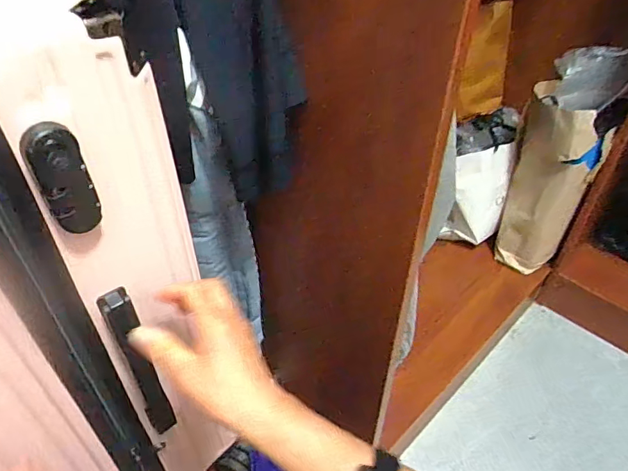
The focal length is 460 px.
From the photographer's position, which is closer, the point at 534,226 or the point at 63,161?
the point at 63,161

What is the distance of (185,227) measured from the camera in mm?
436

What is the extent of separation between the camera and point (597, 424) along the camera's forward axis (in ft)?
3.13

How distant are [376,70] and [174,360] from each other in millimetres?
276

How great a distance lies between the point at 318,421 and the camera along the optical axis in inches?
13.36

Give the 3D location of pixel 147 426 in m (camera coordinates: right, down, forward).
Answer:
(-0.185, 0.212, 0.512)

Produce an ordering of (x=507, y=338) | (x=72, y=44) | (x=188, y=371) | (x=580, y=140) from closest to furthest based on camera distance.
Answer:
1. (x=72, y=44)
2. (x=188, y=371)
3. (x=580, y=140)
4. (x=507, y=338)

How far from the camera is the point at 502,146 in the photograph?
3.352ft

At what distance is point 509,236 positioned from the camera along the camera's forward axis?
1.08 metres

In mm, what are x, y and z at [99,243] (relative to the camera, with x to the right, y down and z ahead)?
(-165, 6, 355)

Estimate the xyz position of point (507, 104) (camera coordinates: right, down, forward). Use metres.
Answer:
(0.490, -0.330, 1.167)

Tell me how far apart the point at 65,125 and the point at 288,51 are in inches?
7.61

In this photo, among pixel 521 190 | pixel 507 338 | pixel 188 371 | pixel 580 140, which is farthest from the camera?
pixel 507 338

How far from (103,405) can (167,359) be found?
16.3cm

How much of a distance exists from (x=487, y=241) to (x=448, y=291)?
17.5 centimetres

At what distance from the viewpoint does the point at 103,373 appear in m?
0.43

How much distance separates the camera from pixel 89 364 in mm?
410

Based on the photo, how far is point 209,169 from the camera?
48.5 centimetres

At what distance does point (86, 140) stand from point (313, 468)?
0.897 ft

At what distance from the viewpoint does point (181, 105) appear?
0.41 meters

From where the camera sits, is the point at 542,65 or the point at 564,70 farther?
the point at 542,65

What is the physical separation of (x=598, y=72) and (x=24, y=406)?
981 millimetres

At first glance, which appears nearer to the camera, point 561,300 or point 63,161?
point 63,161
